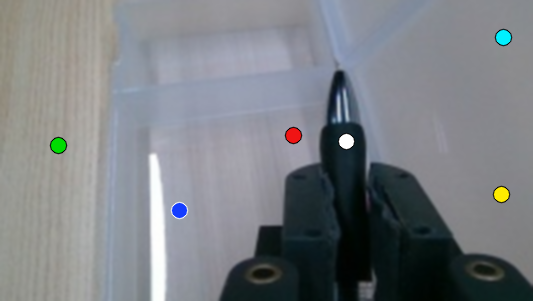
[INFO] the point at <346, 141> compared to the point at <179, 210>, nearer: point at <346, 141>
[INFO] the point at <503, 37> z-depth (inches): 6.7
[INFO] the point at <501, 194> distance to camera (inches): 5.4
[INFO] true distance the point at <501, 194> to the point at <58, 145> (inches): 5.9
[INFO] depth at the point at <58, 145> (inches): 6.1
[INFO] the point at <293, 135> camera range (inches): 6.0
